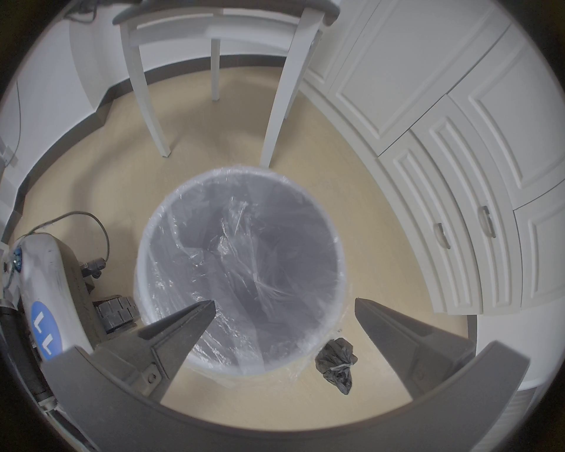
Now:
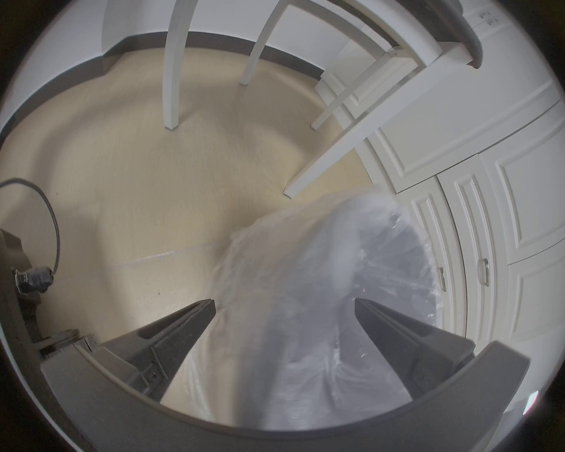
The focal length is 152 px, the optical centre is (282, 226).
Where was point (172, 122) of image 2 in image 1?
[165, 151]
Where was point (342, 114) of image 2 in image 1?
[315, 95]
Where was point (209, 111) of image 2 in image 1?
[191, 133]
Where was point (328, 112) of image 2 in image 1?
[290, 101]
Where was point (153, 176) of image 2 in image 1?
[161, 192]
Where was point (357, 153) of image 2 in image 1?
[336, 128]
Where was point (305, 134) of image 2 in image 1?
hidden
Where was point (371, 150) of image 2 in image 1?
[346, 121]
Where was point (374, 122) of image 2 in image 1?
[279, 111]
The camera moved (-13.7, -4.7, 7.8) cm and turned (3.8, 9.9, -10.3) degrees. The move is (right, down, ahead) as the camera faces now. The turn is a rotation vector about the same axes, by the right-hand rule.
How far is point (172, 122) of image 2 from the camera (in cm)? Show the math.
In image 1: (165, 151)
Lens distortion: too large to triangulate
Depth by eye ≈ 24.9 cm
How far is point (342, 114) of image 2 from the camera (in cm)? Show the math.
In image 1: (315, 95)
Lens distortion: too large to triangulate
Depth by eye ≈ 64.3 cm
